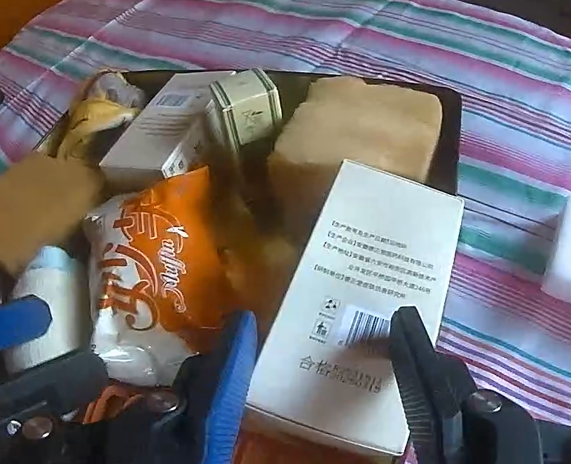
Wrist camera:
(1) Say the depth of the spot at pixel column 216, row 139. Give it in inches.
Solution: I'd say 9.5 in.
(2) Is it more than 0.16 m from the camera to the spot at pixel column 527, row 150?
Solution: yes
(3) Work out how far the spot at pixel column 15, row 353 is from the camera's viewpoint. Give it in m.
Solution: The depth is 0.163 m.
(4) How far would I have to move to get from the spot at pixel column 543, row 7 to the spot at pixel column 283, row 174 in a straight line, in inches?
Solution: About 32.5 in.
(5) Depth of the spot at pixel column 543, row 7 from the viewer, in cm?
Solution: 67.5 cm.
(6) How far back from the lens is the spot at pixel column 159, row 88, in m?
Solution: Looks like 0.279 m.
